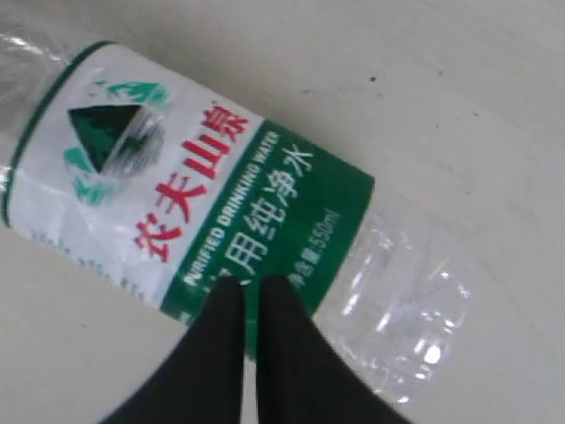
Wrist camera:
Q: camera to the surface at 130,405 distance pls
A: 2.8 inches.
Q: Depth estimate for the surface at 551,265, please.
A: 7.8 inches.
Q: Hey, which is nearer the camera, the surface at 33,222 or the surface at 337,296?
A: The surface at 33,222.
Q: From this vantage point, how far off is the surface at 507,143?
A: 7.3 inches.
Q: How far off is the surface at 268,202 from whoever took this picture?
A: 6.3 inches.
Q: need distance the surface at 268,202 to the surface at 507,143
A: 3.3 inches.
Q: how far apart the surface at 33,222 and the surface at 337,296
A: 4.3 inches.
